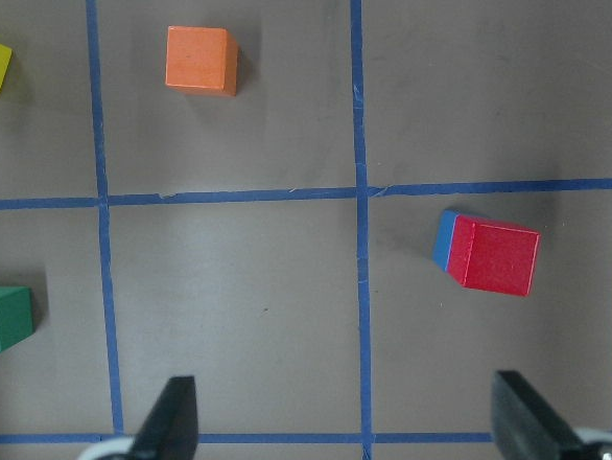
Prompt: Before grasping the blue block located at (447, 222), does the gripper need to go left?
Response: No

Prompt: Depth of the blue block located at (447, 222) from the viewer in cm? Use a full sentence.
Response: From the viewpoint of this photo, the blue block located at (447, 222) is 42.0 centimetres away.

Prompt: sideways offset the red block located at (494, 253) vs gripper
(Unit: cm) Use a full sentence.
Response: The arm's lateral step to align the jaws with the red block located at (494, 253) is 12.5 centimetres to the right.

